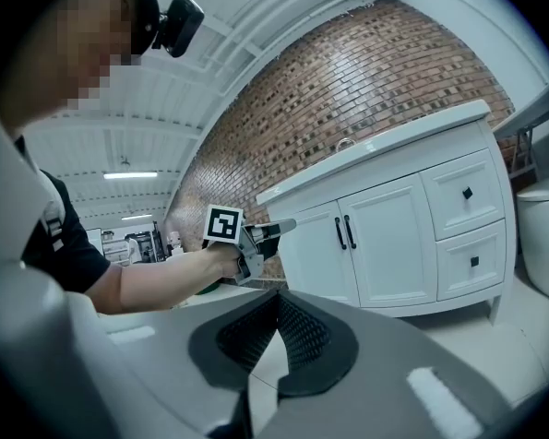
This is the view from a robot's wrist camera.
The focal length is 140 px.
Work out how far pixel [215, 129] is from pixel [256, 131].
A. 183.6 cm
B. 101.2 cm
B.
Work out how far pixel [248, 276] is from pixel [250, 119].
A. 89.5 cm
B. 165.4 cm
B.
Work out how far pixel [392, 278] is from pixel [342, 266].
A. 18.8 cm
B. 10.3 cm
A.
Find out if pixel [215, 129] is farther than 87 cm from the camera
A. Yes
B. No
A.
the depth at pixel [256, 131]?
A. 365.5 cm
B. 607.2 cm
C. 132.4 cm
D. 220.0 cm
C.
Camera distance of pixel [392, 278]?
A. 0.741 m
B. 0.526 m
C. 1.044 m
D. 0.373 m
D.
